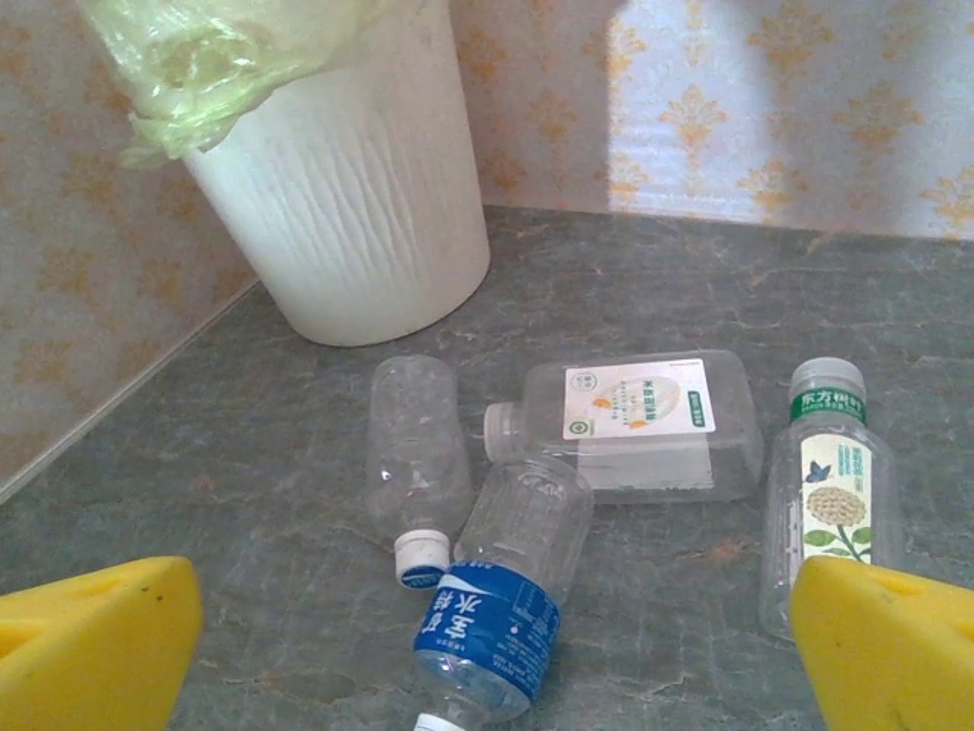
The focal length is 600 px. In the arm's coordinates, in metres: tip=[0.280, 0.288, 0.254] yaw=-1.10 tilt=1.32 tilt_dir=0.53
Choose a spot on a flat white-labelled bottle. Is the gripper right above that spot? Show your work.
Flat white-labelled bottle: at (632, 427)
Going straight down, the gripper lands: below the picture
Gap right in the picture ≈ 0.042 m
Gap up in the picture ≈ 0.192 m
Picture right, in the arm's axes = (cos(yaw), sin(yaw)) = (cos(-1.10), sin(-1.10)) = (0.454, -0.891)
Picture up, in the arm's axes = (-sin(yaw), cos(yaw)) = (0.891, 0.454)
Move = gap right × picture right + gap up × picture up = 0.042 × (0.454, -0.891) + 0.192 × (0.891, 0.454) = (0.190, 0.050) m
Target = tip + move = (0.280, 0.288) + (0.190, 0.050) = (0.470, 0.338) m
Length of the move = √(0.190² + 0.050²) = 0.196 m
Lined up (within 0.02 m)? 0.196 ≥ 0.02, so no
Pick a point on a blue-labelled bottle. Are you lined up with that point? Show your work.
Blue-labelled bottle: at (510, 602)
Going straight down, the gripper lands: below the picture
Gap right in the picture ≈ -0.033 m
Gap up in the picture ≈ 0.090 m
Picture right, in the arm's axes = (cos(yaw), sin(yaw)) = (cos(-1.10), sin(-1.10)) = (0.454, -0.891)
Picture up, in the arm's axes = (-sin(yaw), cos(yaw)) = (0.891, 0.454)
Move = gap right × picture right + gap up × picture up = -0.033 × (0.454, -0.891) + 0.090 × (0.891, 0.454) = (0.065, 0.070) m
Target = tip + move = (0.280, 0.288) + (0.065, 0.070) = (0.345, 0.358) m
Length of the move = √(0.065² + 0.070²) = 0.096 m
Lined up (within 0.02 m)? 0.096 ≥ 0.02, so no
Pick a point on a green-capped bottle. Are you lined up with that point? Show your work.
Green-capped bottle: at (827, 488)
Going straight down, the gripper lands: below the picture
Gap right in the picture ≈ 0.124 m
Gap up in the picture ≈ 0.129 m
Picture right, in the arm's axes = (cos(yaw), sin(yaw)) = (cos(-1.10), sin(-1.10)) = (0.454, -0.891)
Picture up, in the arm's axes = (-sin(yaw), cos(yaw)) = (0.891, 0.454)
Move = gap right × picture right + gap up × picture up = 0.124 × (0.454, -0.891) + 0.129 × (0.891, 0.454) = (0.171, -0.052) m
Target = tip + move = (0.280, 0.288) + (0.171, -0.052) = (0.451, 0.236) m
Length of the move = √(0.171² + (-0.052)²) = 0.179 m
Lined up (within 0.02 m)? 0.179 ≥ 0.02, so no
